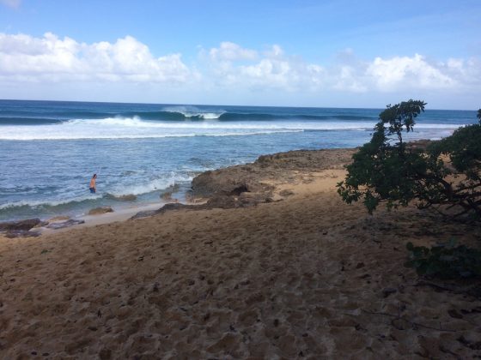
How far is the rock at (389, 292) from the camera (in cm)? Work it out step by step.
Endpoints: (382, 296), (396, 288)
Physical size ≈ 15.0 cm
Size in pixels = sqrt((396 - 382)^2 + (296 - 288)^2) = 16 px
Focal length ≈ 390 px
Depth = focal length * physical size / size in pixels = 390 * 15.0 / 16 = 365.6 cm
